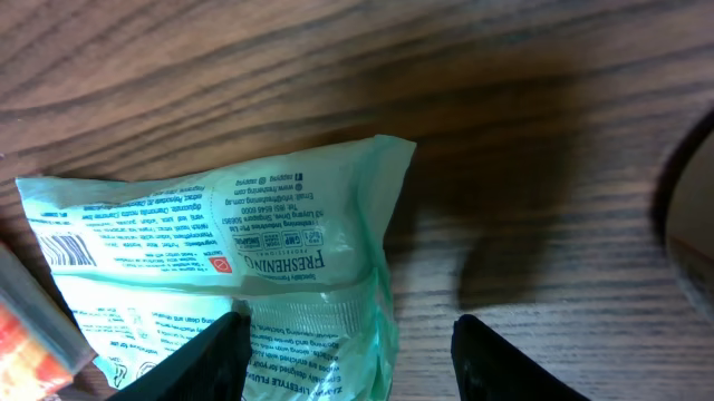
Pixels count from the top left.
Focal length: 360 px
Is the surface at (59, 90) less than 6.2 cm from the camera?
No.

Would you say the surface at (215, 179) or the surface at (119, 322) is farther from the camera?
the surface at (119, 322)

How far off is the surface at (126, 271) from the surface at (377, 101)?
roughly 8.8 cm

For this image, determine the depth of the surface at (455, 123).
Roughly 8.7 cm from the viewpoint.

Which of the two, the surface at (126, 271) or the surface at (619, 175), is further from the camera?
The surface at (126, 271) is further away.

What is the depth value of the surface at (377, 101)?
It's 9.0 cm away.

